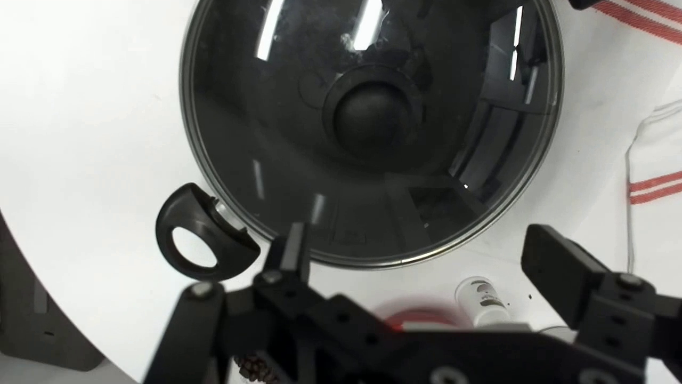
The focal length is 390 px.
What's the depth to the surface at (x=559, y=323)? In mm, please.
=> 466mm
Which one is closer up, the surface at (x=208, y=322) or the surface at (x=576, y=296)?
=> the surface at (x=208, y=322)
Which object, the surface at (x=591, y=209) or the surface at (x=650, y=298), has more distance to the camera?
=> the surface at (x=591, y=209)
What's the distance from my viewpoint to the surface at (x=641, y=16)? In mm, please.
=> 337mm
